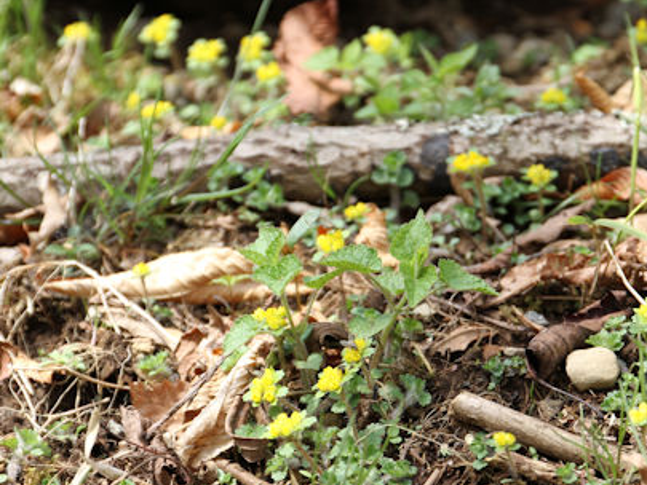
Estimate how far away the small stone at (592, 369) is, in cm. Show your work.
Endpoints: (565, 369), (620, 369)
Actual size ≈ 14.3 cm
Size in pixels = 620 - 565 = 55 px
Focal length ≈ 770 px
Distance = focal length · actual size / size in pixels = 770 · 14.3 / 55 = 200.2 cm
